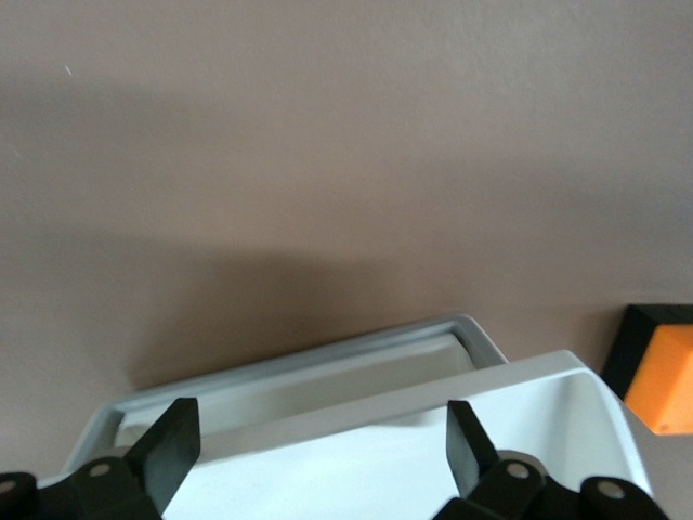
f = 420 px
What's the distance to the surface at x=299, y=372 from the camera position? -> Approximately 30.2 cm
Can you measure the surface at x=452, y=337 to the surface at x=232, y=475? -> Approximately 18.2 cm
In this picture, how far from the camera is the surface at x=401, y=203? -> Approximately 27.9 cm
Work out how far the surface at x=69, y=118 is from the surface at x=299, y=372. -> Approximately 21.2 cm
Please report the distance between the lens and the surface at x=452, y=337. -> Approximately 30.5 cm
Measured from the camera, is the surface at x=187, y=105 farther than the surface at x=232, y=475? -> Yes
